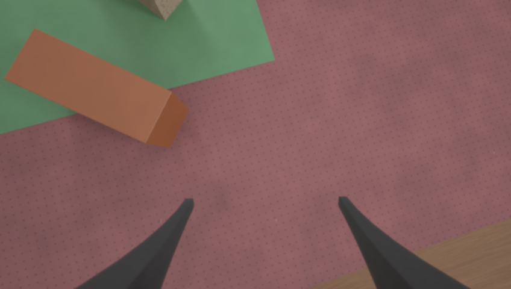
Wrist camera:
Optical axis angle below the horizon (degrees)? 84
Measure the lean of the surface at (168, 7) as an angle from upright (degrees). 0
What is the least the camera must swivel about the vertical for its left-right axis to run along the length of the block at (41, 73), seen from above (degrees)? 25
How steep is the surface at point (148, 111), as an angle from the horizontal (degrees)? 0
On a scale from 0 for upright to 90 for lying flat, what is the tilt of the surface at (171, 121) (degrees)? 0
